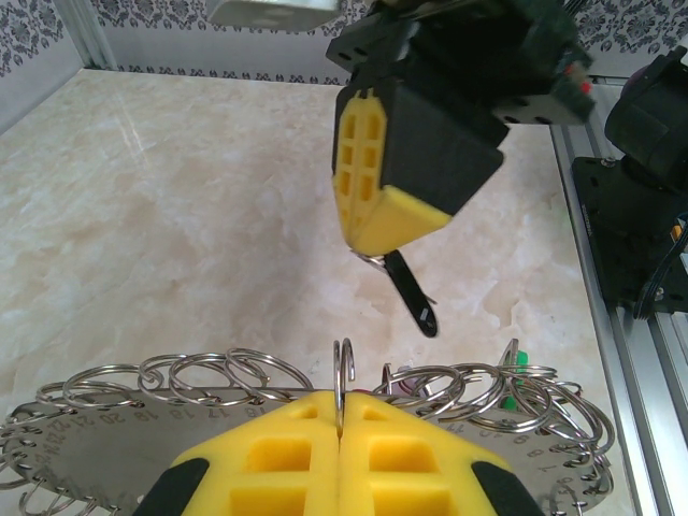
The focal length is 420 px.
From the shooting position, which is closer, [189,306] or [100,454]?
[100,454]

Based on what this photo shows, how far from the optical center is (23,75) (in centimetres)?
61.8

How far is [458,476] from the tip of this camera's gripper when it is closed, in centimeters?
3.8

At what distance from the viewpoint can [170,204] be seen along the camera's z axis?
0.454m

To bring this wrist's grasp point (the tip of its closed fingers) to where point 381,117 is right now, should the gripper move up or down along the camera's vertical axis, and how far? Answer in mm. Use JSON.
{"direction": "up", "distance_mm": 87}

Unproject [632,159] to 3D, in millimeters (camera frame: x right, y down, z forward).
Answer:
(244, -84, 345)

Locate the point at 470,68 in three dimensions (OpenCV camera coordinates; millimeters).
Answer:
(49, -70, 153)

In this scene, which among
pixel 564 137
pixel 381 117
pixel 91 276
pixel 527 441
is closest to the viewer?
pixel 527 441

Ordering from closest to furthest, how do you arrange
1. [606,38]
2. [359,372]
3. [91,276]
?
[359,372], [91,276], [606,38]

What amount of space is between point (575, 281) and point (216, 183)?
37.6cm

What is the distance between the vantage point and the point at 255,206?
1.471 feet

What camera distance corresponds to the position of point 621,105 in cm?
33.2

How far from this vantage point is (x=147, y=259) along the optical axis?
15.90 inches

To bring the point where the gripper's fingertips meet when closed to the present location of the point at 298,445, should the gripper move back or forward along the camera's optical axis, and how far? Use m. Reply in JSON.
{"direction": "back", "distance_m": 0.022}

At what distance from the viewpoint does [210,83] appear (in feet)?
2.073

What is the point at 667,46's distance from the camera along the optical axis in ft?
1.831

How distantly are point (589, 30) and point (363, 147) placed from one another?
58.0 centimetres

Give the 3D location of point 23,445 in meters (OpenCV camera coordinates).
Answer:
(-0.085, 0.050, 0.114)

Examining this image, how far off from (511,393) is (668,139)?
0.308 m

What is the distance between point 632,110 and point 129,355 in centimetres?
43.9

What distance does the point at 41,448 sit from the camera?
0.379 feet

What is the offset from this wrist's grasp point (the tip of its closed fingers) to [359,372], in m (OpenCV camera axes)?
(0.016, 0.050, 0.227)

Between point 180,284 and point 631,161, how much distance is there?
0.406 m

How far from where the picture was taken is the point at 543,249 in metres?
0.395

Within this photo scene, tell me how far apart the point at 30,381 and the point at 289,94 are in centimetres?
46.5

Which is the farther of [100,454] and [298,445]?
[100,454]
